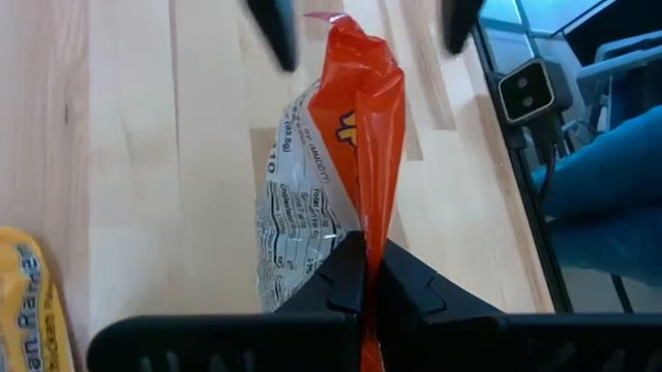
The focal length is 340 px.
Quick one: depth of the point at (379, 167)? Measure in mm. 88 mm
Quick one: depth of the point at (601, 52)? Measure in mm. 1133 mm
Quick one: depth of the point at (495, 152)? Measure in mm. 305 mm
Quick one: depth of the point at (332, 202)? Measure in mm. 104 mm
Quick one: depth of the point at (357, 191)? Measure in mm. 96 mm
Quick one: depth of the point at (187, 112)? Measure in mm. 207 mm
